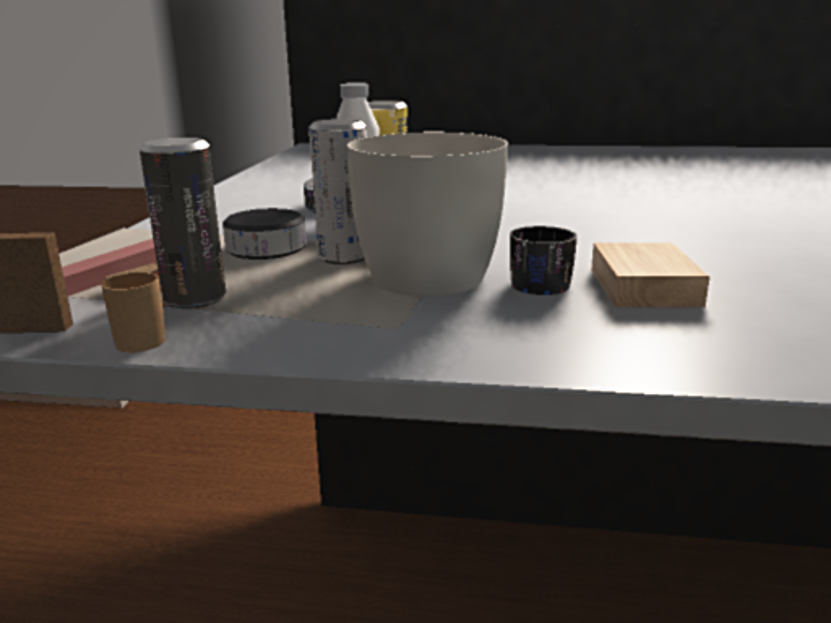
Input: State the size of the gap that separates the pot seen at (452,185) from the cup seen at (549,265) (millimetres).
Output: 10
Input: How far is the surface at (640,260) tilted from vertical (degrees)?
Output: 90
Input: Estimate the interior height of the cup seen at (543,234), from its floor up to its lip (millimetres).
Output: 39
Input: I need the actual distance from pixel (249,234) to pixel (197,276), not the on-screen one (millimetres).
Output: 134
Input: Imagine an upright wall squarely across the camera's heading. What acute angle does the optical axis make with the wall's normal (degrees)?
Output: 22
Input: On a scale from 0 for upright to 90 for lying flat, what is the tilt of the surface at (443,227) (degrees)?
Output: 7
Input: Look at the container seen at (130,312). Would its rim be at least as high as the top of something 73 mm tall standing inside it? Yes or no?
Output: No.
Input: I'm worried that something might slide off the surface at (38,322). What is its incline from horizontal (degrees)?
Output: 90
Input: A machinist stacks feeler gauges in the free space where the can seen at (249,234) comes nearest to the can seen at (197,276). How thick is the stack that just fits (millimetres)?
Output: 86
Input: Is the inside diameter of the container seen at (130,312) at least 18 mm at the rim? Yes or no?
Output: Yes.
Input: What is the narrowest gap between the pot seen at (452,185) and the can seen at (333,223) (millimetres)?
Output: 11
